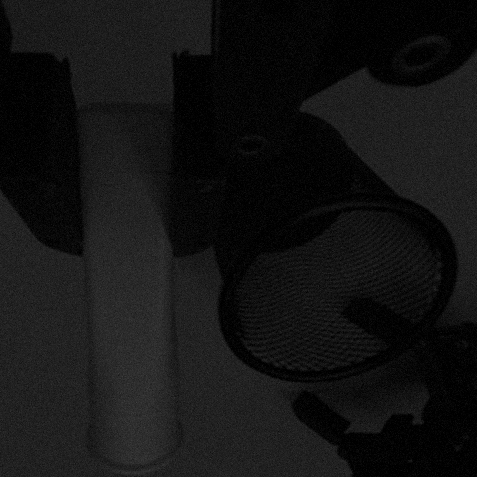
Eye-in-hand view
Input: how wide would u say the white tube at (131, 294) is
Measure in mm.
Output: 20
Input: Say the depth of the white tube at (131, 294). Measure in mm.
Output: 107
